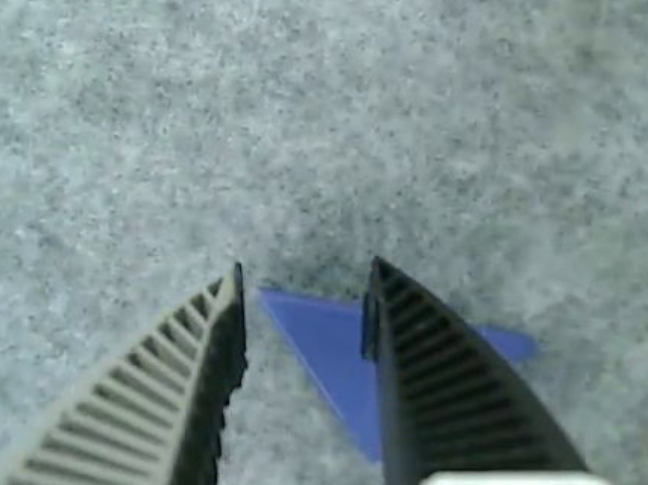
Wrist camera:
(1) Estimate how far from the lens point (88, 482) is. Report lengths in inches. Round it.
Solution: about 3 inches
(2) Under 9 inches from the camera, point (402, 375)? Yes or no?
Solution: yes
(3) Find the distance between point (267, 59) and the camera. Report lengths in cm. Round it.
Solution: about 16 centimetres
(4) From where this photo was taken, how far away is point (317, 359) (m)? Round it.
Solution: about 0.16 metres
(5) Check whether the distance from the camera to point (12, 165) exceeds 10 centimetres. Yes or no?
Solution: yes
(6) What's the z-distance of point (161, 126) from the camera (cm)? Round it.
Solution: about 16 centimetres
